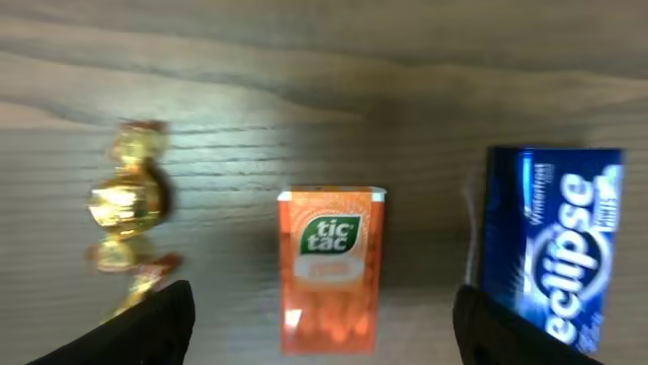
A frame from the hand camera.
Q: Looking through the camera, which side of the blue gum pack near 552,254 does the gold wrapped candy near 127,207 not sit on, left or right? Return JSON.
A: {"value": "right"}
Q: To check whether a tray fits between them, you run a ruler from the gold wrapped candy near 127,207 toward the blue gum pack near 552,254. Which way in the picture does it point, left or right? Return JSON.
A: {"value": "right"}
